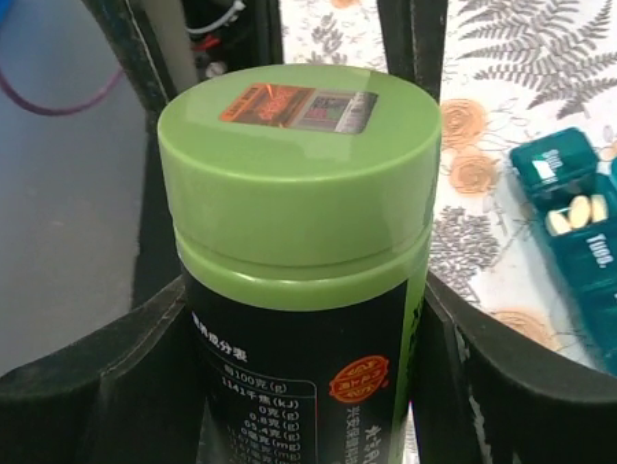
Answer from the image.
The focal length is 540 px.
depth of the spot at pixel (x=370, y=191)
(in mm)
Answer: About 78 millimeters.
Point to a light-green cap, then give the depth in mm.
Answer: (x=299, y=164), 77 millimeters
